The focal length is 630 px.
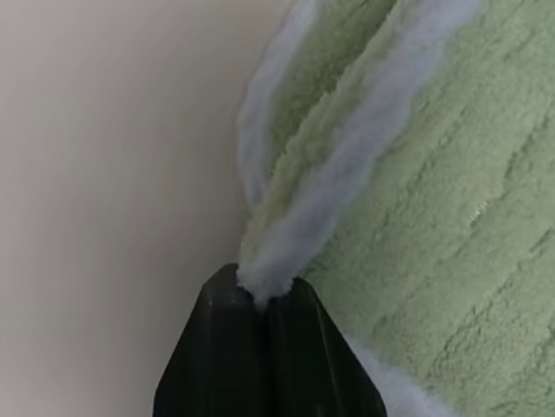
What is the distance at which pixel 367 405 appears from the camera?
8.3 cm

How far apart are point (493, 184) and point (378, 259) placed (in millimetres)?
30

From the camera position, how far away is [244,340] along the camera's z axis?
8.9cm

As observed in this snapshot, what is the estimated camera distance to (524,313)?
0.476 feet

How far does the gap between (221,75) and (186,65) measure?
0.036 ft

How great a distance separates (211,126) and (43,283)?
0.07 m

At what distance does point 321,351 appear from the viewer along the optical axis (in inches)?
3.50

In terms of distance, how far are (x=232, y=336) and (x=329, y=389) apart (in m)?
0.01

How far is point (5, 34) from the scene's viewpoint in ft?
0.62

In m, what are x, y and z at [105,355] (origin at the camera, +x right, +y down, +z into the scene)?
(-0.051, 0.044, 0.180)

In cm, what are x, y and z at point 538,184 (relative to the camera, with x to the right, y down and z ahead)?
(5.6, -0.5, 14.4)

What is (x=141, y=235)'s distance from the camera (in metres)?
0.18

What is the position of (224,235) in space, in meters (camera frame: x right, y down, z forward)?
(-0.015, 0.008, 0.173)

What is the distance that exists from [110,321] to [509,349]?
0.346 feet

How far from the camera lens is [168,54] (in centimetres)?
17.7

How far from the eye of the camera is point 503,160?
144 millimetres

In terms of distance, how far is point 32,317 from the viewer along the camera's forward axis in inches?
7.26

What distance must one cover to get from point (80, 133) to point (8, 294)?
5.5 centimetres
